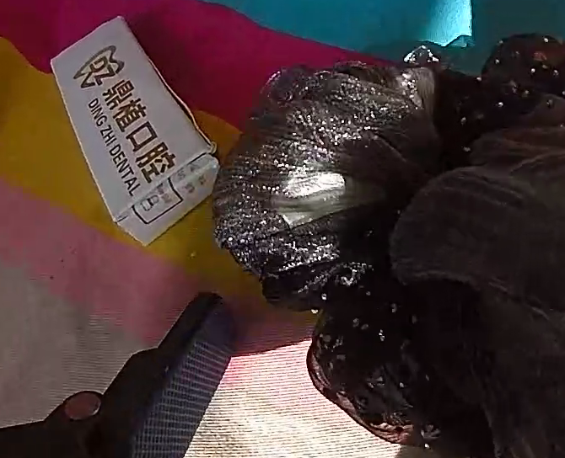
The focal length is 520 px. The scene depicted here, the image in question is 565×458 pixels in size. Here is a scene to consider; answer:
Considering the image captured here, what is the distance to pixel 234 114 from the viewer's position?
0.478 ft

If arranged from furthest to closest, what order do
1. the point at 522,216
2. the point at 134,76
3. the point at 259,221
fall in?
the point at 134,76 > the point at 259,221 > the point at 522,216

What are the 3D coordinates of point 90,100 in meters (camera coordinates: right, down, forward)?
(-0.054, -0.033, 0.134)

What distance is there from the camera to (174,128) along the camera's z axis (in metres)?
0.123

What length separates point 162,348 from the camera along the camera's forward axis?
9.8 cm

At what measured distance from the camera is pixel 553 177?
0.076 metres

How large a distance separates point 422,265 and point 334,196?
2.1 centimetres

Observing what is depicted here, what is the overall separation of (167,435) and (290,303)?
0.115ft

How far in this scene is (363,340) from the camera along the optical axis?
0.090 m

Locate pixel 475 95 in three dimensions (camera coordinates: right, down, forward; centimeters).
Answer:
(3.8, -2.6, 9.6)

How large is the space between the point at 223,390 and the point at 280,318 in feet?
0.069

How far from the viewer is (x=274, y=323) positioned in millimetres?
117

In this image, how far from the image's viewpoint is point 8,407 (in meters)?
0.114

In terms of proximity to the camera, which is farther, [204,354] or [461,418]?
[204,354]

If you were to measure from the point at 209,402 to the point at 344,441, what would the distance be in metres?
0.030

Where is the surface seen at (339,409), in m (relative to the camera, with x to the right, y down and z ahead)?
(0.011, 0.039, 0.106)

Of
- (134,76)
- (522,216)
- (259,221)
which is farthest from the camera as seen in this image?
(134,76)

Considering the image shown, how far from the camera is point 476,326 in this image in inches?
3.10

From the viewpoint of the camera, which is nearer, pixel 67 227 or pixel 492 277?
pixel 492 277

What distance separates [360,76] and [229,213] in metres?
0.036

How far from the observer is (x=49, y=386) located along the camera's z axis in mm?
116

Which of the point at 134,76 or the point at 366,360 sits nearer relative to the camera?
the point at 366,360

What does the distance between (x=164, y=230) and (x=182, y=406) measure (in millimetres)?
48
